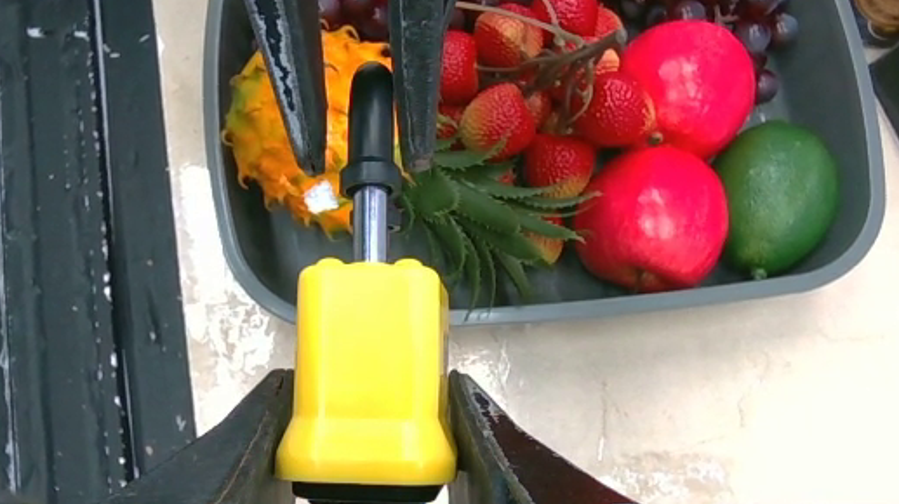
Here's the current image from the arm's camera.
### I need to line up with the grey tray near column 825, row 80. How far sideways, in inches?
Right 10.0 inches

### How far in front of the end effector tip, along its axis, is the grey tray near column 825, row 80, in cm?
26.2 centimetres

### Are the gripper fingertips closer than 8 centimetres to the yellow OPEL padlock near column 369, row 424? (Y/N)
Y

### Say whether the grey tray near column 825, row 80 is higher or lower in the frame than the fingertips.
Higher

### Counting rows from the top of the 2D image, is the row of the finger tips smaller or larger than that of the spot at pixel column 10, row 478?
Smaller

